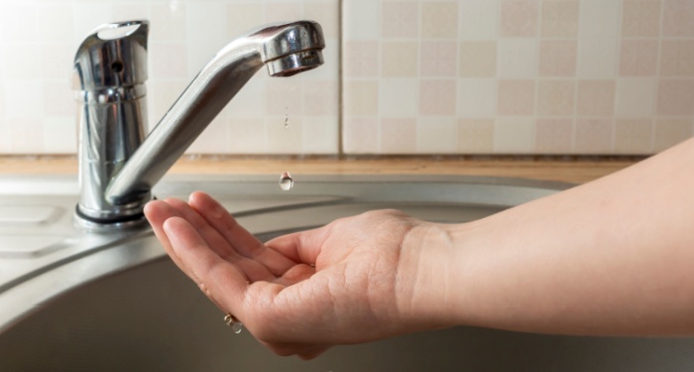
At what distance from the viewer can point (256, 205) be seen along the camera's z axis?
97 cm

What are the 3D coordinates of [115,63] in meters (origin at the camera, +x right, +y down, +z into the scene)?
(-0.21, -0.11, 0.80)

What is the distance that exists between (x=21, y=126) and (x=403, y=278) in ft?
2.25

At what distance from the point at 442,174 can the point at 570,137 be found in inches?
7.0

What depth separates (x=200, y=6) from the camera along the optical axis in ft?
3.54

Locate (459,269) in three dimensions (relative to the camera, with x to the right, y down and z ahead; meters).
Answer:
(0.07, 0.05, 0.58)

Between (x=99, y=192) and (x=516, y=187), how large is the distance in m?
0.45

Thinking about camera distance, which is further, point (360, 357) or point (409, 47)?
point (409, 47)

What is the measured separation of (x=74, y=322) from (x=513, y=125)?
589mm

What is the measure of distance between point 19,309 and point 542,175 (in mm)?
616

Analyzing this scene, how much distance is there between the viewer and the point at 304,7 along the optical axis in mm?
1076

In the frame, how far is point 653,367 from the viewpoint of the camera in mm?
808

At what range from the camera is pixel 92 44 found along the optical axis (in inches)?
31.3

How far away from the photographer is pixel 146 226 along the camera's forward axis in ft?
2.89

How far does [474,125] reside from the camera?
1.10 m

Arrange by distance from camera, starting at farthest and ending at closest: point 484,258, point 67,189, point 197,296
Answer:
point 67,189 > point 197,296 > point 484,258

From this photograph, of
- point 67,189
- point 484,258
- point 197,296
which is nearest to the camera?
point 484,258

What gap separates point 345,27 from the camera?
3.54 ft

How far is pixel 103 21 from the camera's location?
1.08m

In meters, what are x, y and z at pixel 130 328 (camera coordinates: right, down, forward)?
(-0.20, 0.13, 0.80)

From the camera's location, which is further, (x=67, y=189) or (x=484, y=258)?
(x=67, y=189)

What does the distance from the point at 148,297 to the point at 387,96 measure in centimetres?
42

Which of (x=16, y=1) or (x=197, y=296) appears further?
(x=16, y=1)
